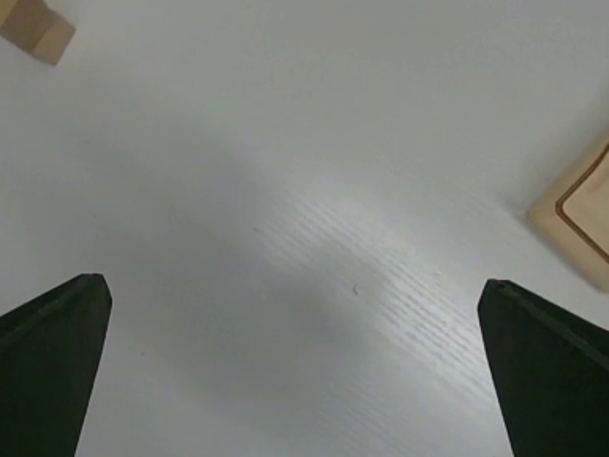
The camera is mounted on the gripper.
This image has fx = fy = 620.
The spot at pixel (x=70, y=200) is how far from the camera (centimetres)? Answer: The estimated depth of the spot at pixel (x=70, y=200) from the camera is 41.3 cm.
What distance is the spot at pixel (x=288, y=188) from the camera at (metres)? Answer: In camera coordinates, the spot at pixel (x=288, y=188) has a depth of 0.408 m.
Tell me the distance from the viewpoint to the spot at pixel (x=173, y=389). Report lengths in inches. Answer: From the lens, the spot at pixel (x=173, y=389) is about 15.9 in away.
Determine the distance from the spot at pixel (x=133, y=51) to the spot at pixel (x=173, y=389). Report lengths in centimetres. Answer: The direct distance between the spot at pixel (x=133, y=51) and the spot at pixel (x=173, y=389) works out to 22.7 cm.
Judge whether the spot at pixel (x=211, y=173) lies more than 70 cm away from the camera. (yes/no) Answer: No.
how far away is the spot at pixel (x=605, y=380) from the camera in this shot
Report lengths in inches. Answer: The depth of the spot at pixel (x=605, y=380) is 3.6 in.
